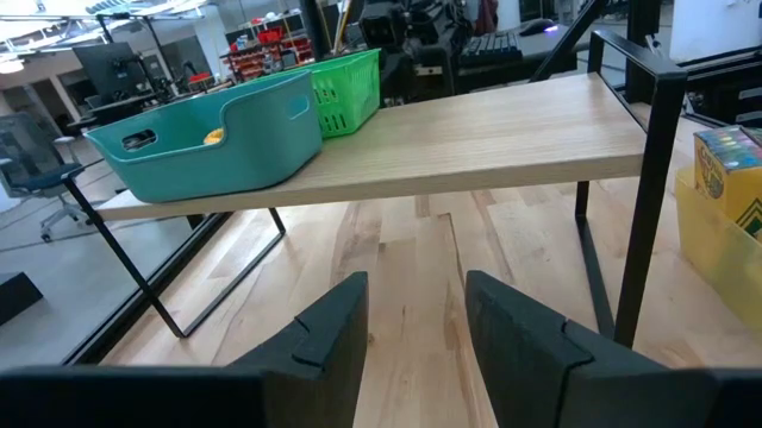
If the robot picked up the teal bin at pixel (170,168), it would carry it to the yellow bin at pixel (720,249) by moving it to the right in the frame.
In image terms, the vertical direction the yellow bin at pixel (720,249) must move to reach the teal bin at pixel (170,168) is up.
